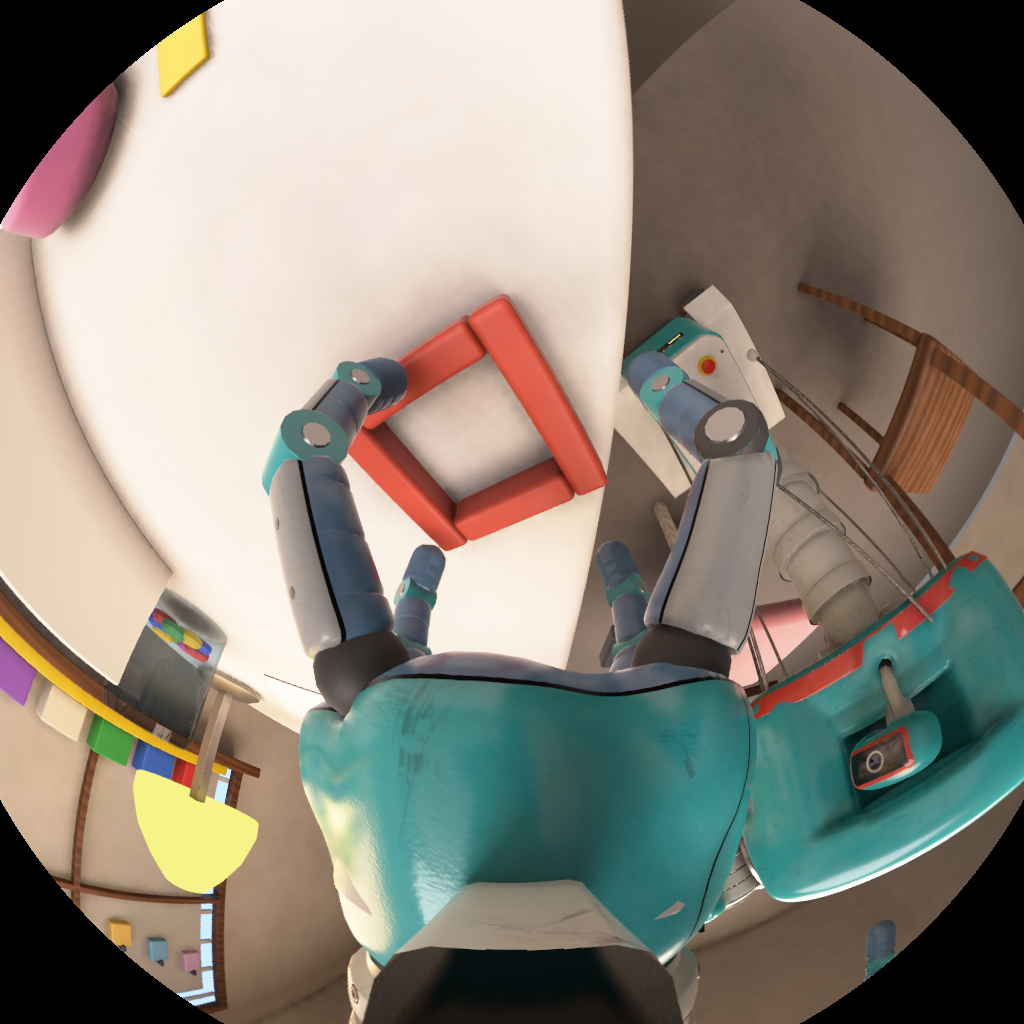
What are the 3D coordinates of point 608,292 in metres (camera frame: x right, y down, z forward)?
(0.034, -0.078, 0.107)

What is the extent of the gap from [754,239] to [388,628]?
1125mm

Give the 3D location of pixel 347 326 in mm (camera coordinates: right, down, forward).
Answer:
(-63, -71, 112)

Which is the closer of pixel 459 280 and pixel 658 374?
pixel 658 374

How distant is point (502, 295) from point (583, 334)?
0.112 ft

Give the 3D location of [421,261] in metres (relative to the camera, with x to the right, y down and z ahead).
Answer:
(-0.031, -0.086, 0.098)

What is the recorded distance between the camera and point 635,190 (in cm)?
55.2

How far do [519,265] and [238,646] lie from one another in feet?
1.583

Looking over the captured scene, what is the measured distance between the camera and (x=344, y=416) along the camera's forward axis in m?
0.068

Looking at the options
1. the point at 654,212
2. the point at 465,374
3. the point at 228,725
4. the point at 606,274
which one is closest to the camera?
the point at 606,274

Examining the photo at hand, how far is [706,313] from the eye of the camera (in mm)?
653

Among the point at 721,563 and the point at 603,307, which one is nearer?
the point at 721,563

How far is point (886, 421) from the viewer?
2.864 ft

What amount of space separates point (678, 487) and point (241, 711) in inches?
81.20

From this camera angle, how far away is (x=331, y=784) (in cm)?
3.4

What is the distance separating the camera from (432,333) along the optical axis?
0.383 ft

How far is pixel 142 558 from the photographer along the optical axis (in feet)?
0.624

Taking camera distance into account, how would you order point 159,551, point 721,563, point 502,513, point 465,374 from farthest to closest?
point 159,551 → point 502,513 → point 465,374 → point 721,563

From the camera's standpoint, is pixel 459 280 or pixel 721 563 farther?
pixel 459 280

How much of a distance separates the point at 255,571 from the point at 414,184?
0.860ft

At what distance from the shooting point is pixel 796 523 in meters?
0.431

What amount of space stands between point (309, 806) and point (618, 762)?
8.541ft

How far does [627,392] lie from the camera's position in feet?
2.605
